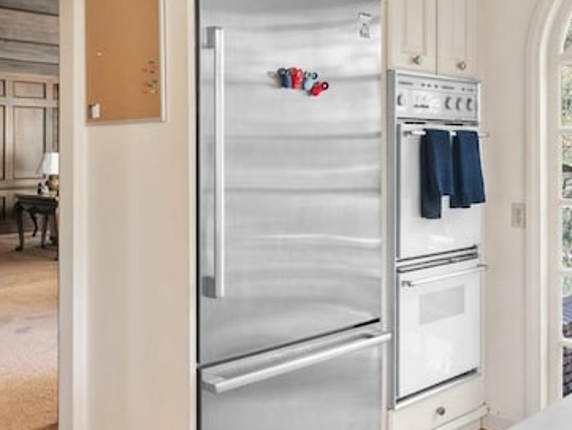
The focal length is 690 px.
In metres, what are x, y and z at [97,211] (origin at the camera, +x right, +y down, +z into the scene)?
(-0.73, -0.01, 2.71)

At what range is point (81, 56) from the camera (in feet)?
8.85

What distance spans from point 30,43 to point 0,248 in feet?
8.93

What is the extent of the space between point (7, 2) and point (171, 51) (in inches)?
226

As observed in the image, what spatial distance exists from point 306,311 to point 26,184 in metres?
8.81

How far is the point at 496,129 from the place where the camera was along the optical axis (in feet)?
10.7

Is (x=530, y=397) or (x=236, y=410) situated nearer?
(x=236, y=410)

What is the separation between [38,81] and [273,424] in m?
8.83

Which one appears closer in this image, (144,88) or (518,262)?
(144,88)

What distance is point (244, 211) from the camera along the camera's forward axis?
92.7 inches

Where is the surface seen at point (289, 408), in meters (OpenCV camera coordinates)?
(0.01, 0.70, 2.54)

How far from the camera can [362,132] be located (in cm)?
272

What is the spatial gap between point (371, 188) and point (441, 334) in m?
0.80

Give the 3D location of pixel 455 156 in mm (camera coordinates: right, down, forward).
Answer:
(752, -260, 3013)

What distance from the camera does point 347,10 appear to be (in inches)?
103

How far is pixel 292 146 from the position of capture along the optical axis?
2.47 metres

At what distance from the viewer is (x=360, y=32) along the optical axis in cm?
267

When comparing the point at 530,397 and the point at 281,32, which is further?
the point at 530,397

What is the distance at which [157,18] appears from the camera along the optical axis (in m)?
2.30

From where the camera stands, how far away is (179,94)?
224 cm

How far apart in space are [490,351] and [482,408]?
0.92ft
